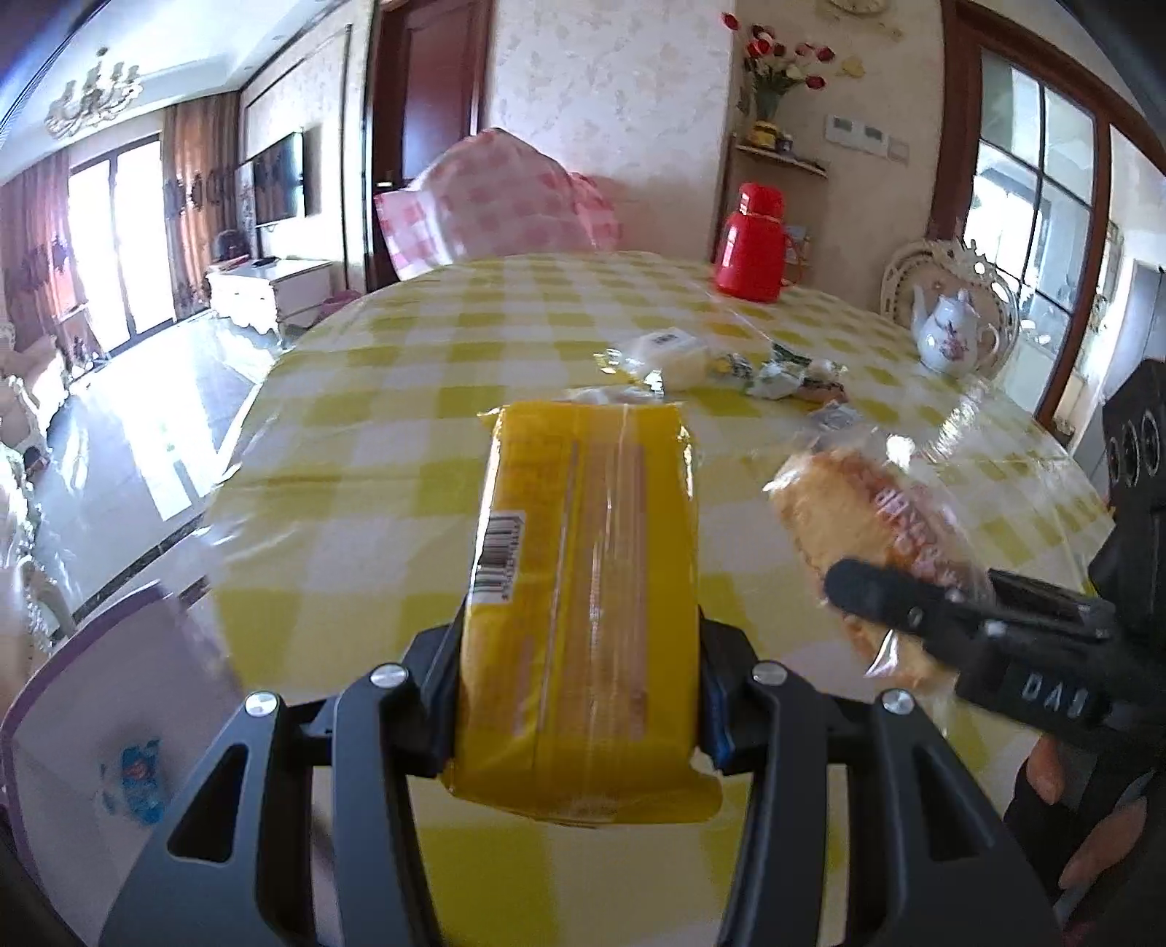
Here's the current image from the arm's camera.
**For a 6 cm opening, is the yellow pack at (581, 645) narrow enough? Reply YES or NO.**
YES

